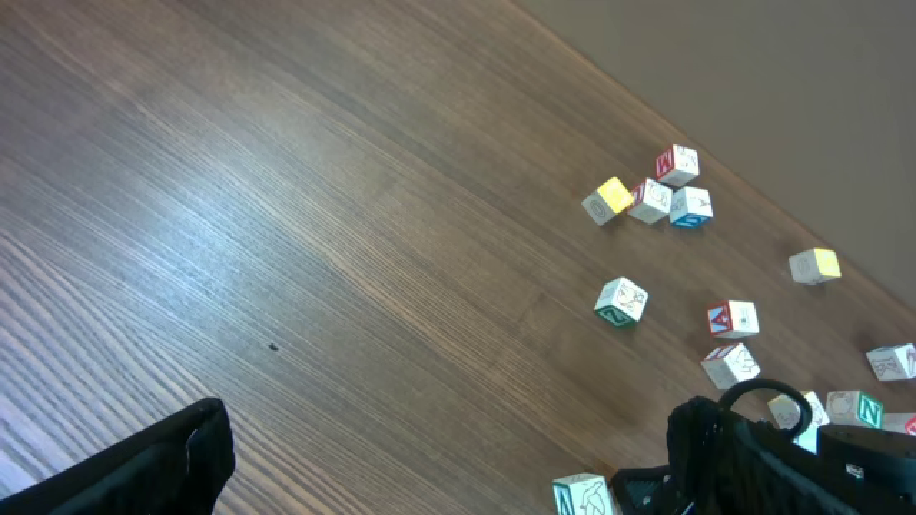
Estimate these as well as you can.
<question>Seen from the wrist camera, if a straight sideways move brings the gripper against the green-faced cube at x=624, y=298, which side of the green-faced cube at x=624, y=298, left or right, gets touched? Answer in JSON.</question>
<answer>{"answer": "left"}</answer>
<question>Looking at a transparency of this image from its reverse side, is the green-faced cube at x=624, y=298 to the right or left? Answer in JSON.</question>
<answer>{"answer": "left"}</answer>
<question>Were the photo reflected across its horizontal midline, where would the white cube at x=730, y=365 end up, left or right? Answer in JSON.</question>
<answer>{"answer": "right"}</answer>
